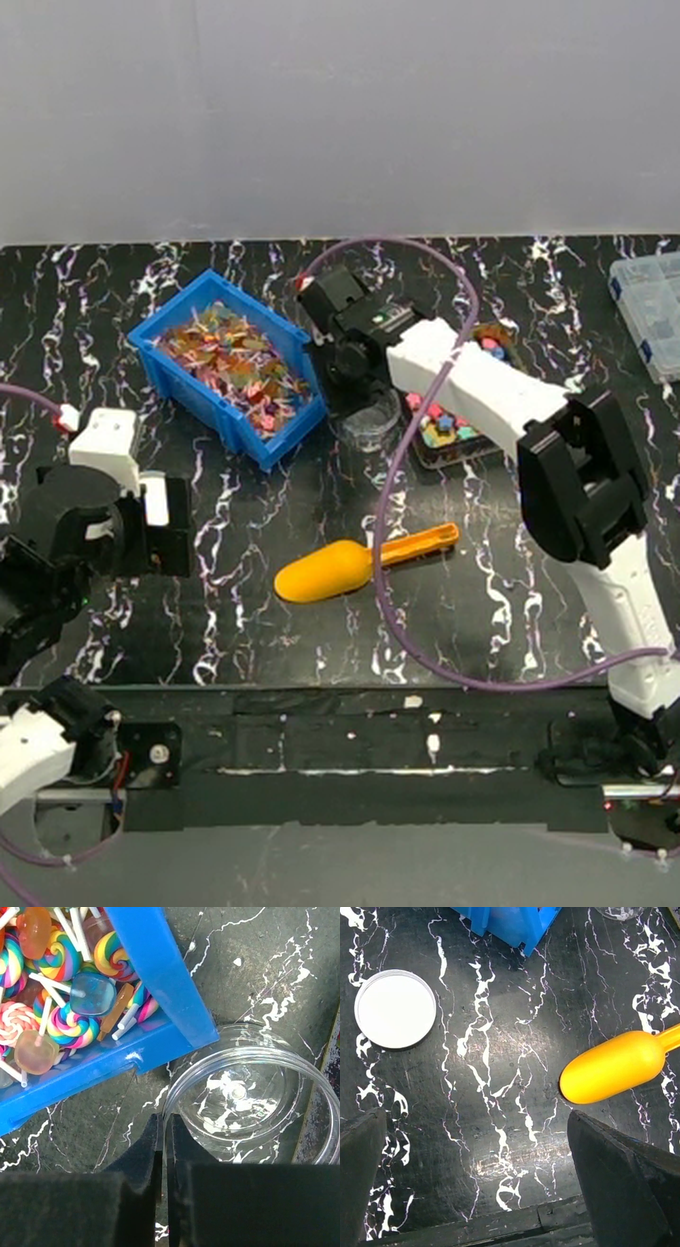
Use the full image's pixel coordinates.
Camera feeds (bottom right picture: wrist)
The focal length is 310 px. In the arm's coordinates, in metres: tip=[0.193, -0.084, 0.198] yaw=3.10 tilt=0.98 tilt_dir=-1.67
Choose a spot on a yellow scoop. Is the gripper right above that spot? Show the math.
Yellow scoop: at (625, 1059)
Going straight down, the gripper lands at: (461, 1112)
Gap right in the picture: about 0.166 m
Gap up in the picture: about 0.056 m
Picture right, in the arm's axes = (cos(yaw), sin(yaw)) = (cos(3.10), sin(3.10)) = (-0.999, 0.042)
Picture up, in the arm's axes = (-sin(yaw), cos(yaw)) = (-0.042, -0.999)
Move = gap right * picture right + gap up * picture up = 0.166 * (-0.999, 0.042) + 0.056 * (-0.042, -0.999) = (-0.168, -0.049) m
New position = tip + move = (0.193, -0.084) + (-0.168, -0.049) = (0.025, -0.133) m
Length of the move = sqrt((-0.168)^2 + (-0.049)^2) = 0.175 m
Lined up (within 0.02 m)? 0.175 >= 0.02, so no
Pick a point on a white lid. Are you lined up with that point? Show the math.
White lid: at (395, 1009)
Going straight down, the gripper lands at: (461, 1112)
Gap right in the picture: about -0.074 m
Gap up in the picture: about 0.110 m
Picture right, in the arm's axes = (cos(yaw), sin(yaw)) = (cos(3.10), sin(3.10)) = (-0.999, 0.042)
Picture up, in the arm's axes = (-sin(yaw), cos(yaw)) = (-0.042, -0.999)
Move = gap right * picture right + gap up * picture up = -0.074 * (-0.999, 0.042) + 0.110 * (-0.042, -0.999) = (0.069, -0.113) m
New position = tip + move = (0.193, -0.084) + (0.069, -0.113) = (0.262, -0.197) m
Length of the move = sqrt(0.069^2 + (-0.113)^2) = 0.132 m
Lined up (within 0.02 m)? 0.132 >= 0.02, so no
